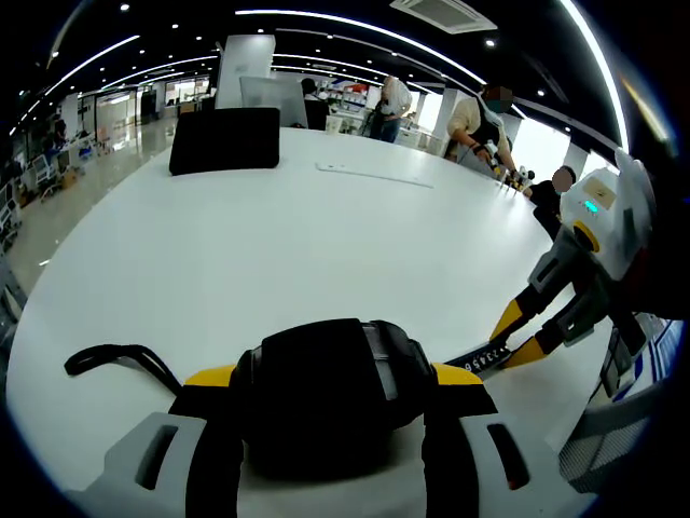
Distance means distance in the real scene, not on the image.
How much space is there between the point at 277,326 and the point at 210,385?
9.5 cm

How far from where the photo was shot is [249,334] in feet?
0.52

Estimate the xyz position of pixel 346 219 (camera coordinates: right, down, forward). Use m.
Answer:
(0.007, -0.060, 0.314)

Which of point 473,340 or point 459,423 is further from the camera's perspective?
point 473,340

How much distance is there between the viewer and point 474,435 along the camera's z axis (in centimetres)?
4.6

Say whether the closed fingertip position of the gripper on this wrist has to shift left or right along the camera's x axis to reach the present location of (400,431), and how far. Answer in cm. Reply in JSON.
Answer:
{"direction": "right", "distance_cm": 3.7}

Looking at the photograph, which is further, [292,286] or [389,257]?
[389,257]

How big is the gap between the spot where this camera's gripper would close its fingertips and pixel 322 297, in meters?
0.09

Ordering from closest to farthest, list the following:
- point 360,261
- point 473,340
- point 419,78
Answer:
1. point 473,340
2. point 360,261
3. point 419,78

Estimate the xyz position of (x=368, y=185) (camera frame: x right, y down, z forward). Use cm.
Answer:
(5.4, -15.9, 44.6)

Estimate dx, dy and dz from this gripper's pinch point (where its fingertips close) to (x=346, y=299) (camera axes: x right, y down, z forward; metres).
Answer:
(0.001, -0.025, 0.089)

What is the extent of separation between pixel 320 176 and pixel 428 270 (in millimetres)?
288

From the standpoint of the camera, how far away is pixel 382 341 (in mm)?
72

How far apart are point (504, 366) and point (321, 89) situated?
679.4 centimetres

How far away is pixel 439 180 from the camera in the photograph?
0.64 metres

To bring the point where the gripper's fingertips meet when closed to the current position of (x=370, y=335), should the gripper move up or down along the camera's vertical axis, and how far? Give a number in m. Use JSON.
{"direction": "up", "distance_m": 0.035}

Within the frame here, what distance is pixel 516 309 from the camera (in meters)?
0.16

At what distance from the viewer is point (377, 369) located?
0.211 ft

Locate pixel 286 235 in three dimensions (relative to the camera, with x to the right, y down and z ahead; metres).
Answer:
(-0.064, -0.031, 0.258)

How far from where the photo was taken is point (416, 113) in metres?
5.18

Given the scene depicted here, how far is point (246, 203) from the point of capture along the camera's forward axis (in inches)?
11.74

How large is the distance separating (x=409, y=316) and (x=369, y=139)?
39.22 inches

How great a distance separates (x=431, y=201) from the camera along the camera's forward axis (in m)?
0.46

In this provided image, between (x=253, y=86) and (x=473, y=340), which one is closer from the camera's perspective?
(x=473, y=340)

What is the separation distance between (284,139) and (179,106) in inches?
207.54

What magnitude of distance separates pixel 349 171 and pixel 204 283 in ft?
1.35

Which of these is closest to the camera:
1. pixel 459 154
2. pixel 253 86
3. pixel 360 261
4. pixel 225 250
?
pixel 225 250
